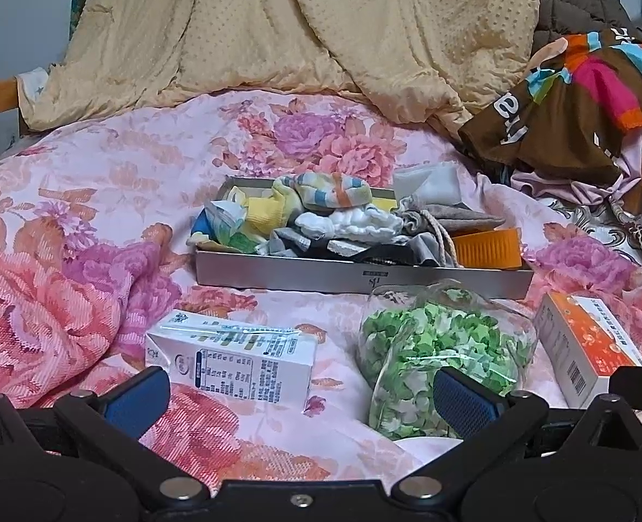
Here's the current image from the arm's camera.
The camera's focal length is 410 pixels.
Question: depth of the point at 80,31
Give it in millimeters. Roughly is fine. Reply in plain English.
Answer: The depth at the point at 80,31 is 845 millimetres.

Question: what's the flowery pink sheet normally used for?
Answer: It's normally used to cover a bed.

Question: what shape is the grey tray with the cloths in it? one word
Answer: Rectangular

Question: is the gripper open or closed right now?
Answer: The gripper is open.

